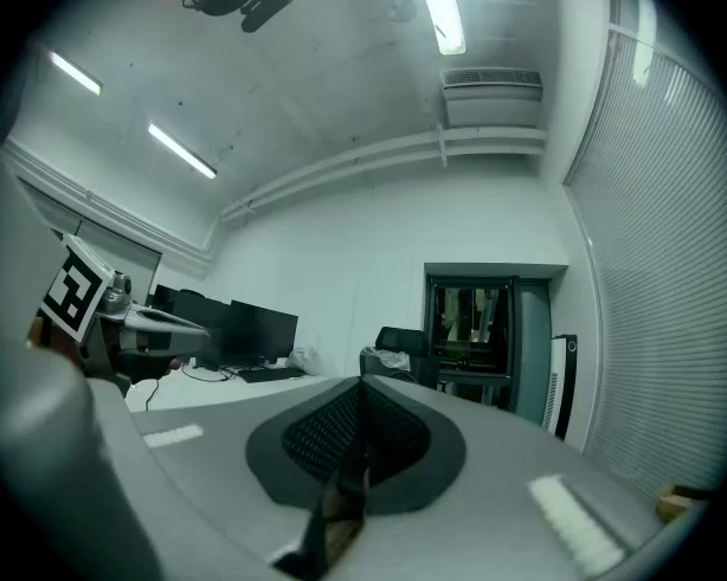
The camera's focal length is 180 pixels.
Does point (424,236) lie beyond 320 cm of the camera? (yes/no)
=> no
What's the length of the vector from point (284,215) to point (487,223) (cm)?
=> Around 279.4 cm, point to point.
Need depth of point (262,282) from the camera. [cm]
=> Around 239.8 cm.
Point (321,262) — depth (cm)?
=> Approximately 201.6 cm.
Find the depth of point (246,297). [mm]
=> About 2469 mm from the camera.
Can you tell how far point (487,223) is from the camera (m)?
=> Point (487,223) sits about 1.380 m away.
